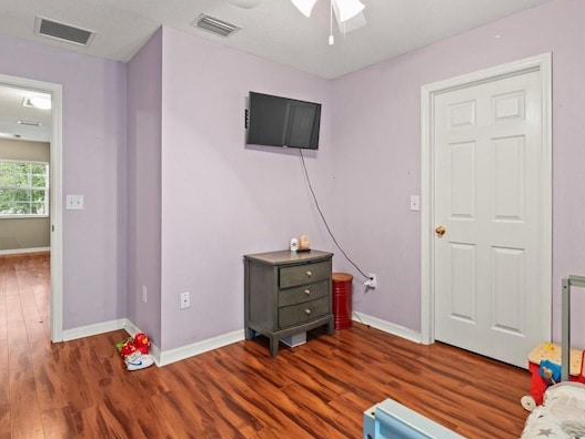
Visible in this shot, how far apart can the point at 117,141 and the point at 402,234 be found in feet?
8.49

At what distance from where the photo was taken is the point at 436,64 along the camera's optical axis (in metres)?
2.69

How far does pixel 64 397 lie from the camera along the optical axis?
2.19 m

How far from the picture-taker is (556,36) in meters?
2.08

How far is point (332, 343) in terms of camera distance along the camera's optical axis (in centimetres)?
294

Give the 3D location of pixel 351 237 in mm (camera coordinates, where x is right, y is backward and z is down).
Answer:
(570, -3473, 173)

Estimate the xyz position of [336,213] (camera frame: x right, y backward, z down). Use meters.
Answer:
(0.45, -3.60, -0.06)

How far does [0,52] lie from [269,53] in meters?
1.95

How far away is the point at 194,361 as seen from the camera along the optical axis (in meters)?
2.64

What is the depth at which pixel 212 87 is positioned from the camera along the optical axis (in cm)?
280

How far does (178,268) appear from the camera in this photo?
269 cm

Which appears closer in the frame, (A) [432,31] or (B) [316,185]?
(A) [432,31]

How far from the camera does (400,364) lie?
8.34ft

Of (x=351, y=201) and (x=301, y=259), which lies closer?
(x=301, y=259)

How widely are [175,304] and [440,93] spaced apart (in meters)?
2.54

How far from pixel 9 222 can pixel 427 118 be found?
8.38 m

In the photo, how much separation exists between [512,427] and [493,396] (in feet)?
0.97

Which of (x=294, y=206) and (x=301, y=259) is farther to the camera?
(x=294, y=206)

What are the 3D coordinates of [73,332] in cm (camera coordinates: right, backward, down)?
(-178, -308, 91)

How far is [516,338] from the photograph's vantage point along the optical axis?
7.89 ft

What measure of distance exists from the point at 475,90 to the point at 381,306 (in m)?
1.91
